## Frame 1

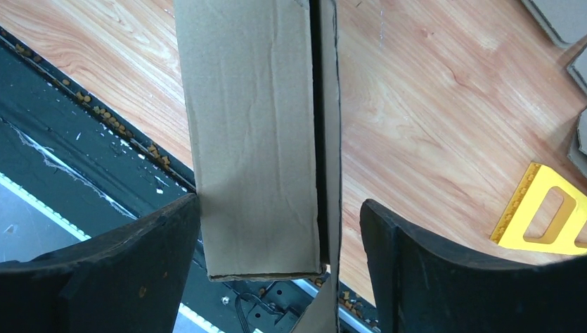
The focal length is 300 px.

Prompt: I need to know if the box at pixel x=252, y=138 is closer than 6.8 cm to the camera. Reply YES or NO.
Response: NO

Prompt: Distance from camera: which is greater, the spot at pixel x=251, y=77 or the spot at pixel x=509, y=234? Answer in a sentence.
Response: Between the spot at pixel x=509, y=234 and the spot at pixel x=251, y=77, the one that lies farther from the camera is the spot at pixel x=509, y=234.

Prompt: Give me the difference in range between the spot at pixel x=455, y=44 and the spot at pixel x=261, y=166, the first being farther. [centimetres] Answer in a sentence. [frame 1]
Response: Compared with the spot at pixel x=261, y=166, the spot at pixel x=455, y=44 is farther from the lens by 15.8 cm.

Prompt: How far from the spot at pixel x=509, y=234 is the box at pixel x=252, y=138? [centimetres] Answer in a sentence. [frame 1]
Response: Going straight from the box at pixel x=252, y=138 to the spot at pixel x=509, y=234 covers 32.1 cm.

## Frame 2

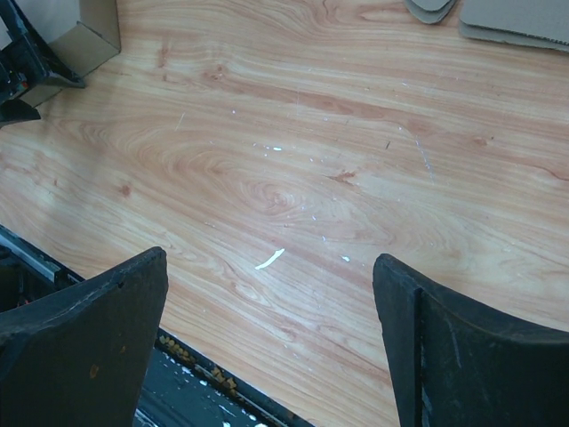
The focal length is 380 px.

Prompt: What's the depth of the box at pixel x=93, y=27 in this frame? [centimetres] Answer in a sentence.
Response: The distance from the camera to the box at pixel x=93, y=27 is 45.4 cm.

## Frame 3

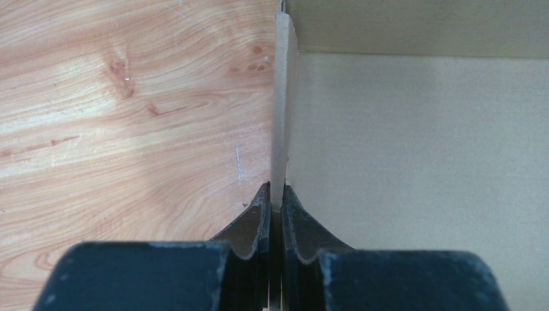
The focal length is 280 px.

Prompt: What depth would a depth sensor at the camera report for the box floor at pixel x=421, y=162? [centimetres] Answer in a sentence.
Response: Measured from the camera, the box floor at pixel x=421, y=162 is 16.9 cm away.

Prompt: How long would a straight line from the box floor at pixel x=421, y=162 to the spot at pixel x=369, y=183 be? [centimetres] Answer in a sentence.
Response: The estimated distance from the spot at pixel x=369, y=183 to the box floor at pixel x=421, y=162 is 3.3 cm.

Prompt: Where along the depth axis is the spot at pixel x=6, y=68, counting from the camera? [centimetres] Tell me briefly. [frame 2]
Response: The depth of the spot at pixel x=6, y=68 is 41.2 cm.

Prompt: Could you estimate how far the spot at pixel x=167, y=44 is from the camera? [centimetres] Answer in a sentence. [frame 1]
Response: The camera's distance to the spot at pixel x=167, y=44 comes out to 30.5 cm.

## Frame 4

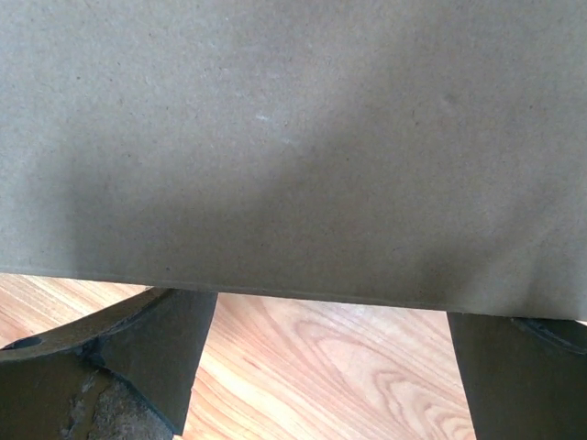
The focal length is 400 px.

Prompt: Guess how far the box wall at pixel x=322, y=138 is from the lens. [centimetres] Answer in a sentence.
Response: In camera coordinates, the box wall at pixel x=322, y=138 has a depth of 7.8 cm.

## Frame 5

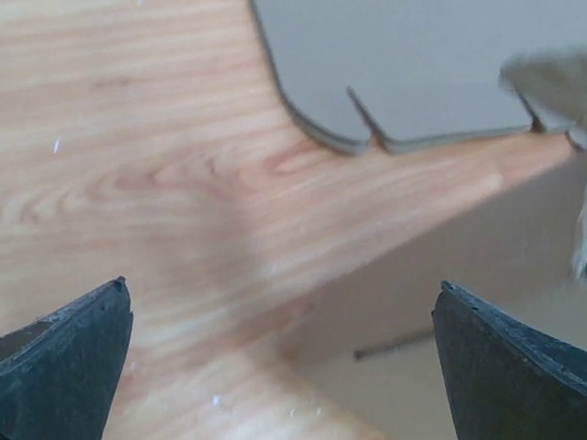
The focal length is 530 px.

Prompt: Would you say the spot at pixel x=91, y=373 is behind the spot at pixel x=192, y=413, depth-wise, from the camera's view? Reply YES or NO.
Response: NO

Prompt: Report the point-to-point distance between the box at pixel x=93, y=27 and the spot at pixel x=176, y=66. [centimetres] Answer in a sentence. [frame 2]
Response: A straight line from the box at pixel x=93, y=27 to the spot at pixel x=176, y=66 would be 11.5 cm long.

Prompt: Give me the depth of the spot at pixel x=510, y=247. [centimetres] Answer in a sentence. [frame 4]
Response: The camera is separated from the spot at pixel x=510, y=247 by 8.1 cm.

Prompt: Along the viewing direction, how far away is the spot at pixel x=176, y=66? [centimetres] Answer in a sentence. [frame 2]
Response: Relative to the camera, the spot at pixel x=176, y=66 sits at a depth of 44.6 cm.

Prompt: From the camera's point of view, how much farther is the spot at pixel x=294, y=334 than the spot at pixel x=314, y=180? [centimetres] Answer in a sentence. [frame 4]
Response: Taking the spot at pixel x=314, y=180 as the reference, the spot at pixel x=294, y=334 is farther away by 8.7 cm.

